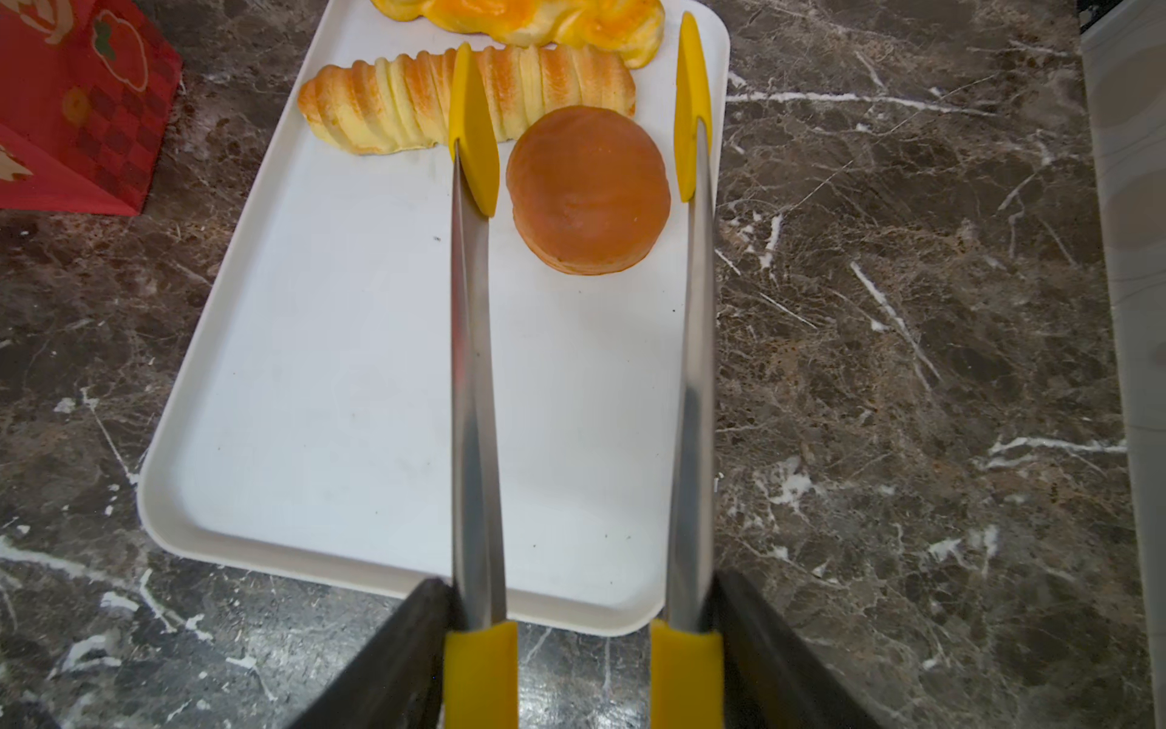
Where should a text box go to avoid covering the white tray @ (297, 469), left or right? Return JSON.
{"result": "right"}
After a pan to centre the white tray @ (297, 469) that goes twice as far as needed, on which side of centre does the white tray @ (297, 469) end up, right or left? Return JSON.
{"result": "right"}
